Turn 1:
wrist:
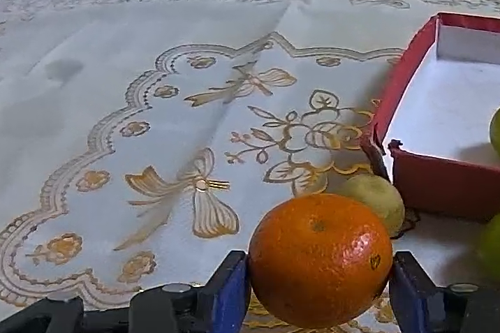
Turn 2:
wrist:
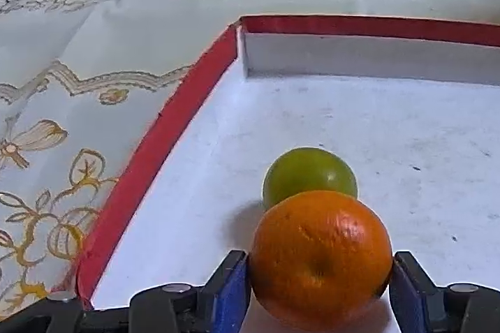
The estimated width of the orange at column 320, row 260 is 3.8 cm.
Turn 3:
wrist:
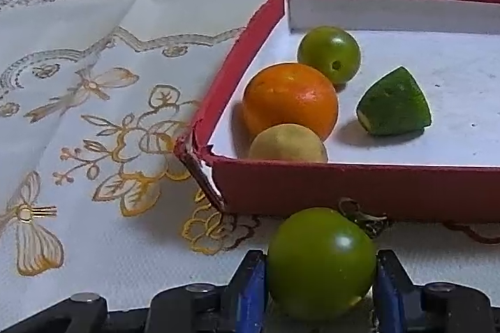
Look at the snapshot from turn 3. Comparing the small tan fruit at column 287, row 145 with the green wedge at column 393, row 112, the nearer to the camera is the small tan fruit.
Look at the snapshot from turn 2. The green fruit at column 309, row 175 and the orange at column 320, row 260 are 4.4 cm apart.
